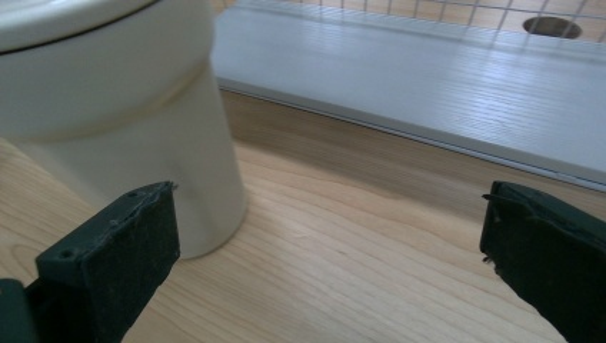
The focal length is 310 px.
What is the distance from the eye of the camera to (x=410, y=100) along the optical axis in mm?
239

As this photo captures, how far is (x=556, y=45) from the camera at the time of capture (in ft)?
0.869

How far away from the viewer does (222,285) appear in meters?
0.174

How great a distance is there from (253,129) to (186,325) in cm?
14.6

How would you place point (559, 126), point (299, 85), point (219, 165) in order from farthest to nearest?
point (299, 85)
point (559, 126)
point (219, 165)

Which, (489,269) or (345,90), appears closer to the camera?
(489,269)

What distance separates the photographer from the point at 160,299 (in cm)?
17.2

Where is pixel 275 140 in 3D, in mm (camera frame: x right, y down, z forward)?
(-20, -24, 239)

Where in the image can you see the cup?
(120, 122)

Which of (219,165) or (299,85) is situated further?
(299,85)

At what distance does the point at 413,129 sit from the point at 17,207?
29.7 centimetres

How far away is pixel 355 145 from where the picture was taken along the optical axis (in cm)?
22.9

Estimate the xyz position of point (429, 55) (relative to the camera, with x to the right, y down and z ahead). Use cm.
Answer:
(11.3, -10.4, 27.3)

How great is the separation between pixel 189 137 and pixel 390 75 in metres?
0.191

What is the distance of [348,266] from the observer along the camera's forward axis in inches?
6.81

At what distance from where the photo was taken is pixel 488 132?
0.699ft

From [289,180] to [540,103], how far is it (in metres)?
0.190

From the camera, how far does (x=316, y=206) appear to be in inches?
7.83
